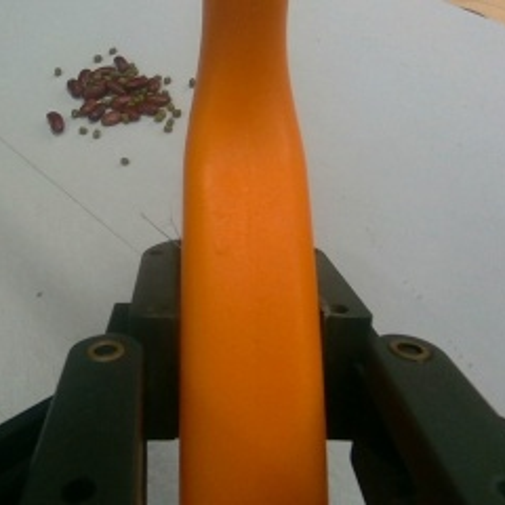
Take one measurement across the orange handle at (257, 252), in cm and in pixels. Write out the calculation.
Physical size ≈ 2.2 cm
Edge pixels: (184, 252), (312, 252)
Size in pixels = 312 - 184 = 128 px
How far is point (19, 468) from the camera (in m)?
0.064
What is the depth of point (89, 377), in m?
0.066
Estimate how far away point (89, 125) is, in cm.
27.3
